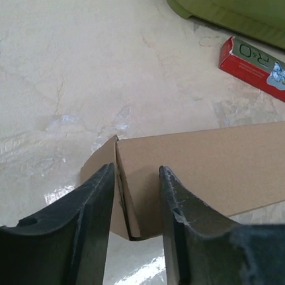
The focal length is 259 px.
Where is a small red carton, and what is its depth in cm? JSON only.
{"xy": [265, 74], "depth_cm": 45.4}
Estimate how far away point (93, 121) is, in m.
0.354
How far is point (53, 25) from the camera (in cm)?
38.9
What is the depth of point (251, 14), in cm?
45.0
